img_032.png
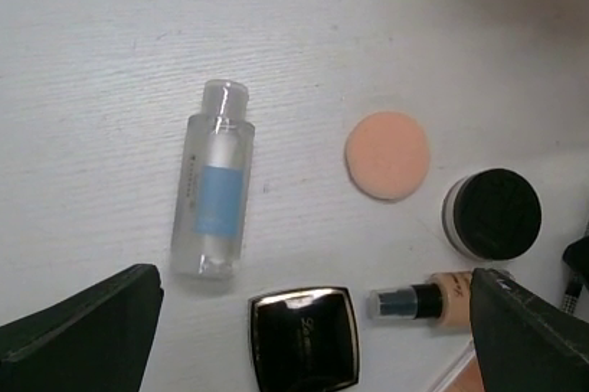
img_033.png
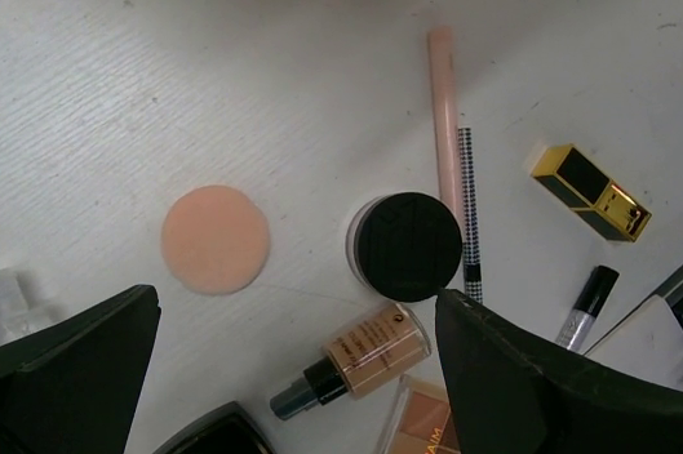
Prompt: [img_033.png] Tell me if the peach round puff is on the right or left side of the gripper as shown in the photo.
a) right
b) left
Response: b)

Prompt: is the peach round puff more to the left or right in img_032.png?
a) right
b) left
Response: a)

